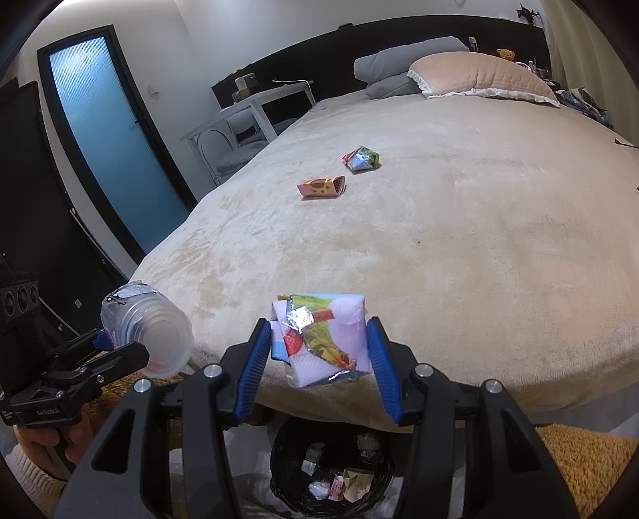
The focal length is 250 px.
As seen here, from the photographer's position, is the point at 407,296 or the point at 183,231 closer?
the point at 407,296

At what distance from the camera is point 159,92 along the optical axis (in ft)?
3.992

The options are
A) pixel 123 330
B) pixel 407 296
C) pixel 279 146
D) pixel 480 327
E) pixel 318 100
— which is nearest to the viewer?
pixel 123 330

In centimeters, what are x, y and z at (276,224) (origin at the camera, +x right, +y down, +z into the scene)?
(-5.5, -5.6, 33.2)

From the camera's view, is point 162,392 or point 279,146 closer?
point 162,392

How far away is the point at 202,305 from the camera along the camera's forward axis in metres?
0.266

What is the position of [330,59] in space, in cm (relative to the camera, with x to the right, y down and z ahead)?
(11.0, -156.3, 137.2)

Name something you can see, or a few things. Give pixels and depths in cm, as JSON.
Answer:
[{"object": "crumpled colourful wrapper", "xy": [324, 335], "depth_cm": 10.6}]

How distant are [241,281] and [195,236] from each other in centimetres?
21.0

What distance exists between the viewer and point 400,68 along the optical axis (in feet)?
3.005

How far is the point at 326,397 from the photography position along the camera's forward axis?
0.603ft

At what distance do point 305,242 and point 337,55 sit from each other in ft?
6.186

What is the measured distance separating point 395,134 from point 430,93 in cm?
53.2

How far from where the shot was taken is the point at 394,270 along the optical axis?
8.28 inches

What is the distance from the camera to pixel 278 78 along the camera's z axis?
5.150ft

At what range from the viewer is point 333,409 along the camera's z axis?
0.663ft

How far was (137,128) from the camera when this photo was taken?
3.741 ft

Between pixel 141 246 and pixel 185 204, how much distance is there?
47.9cm
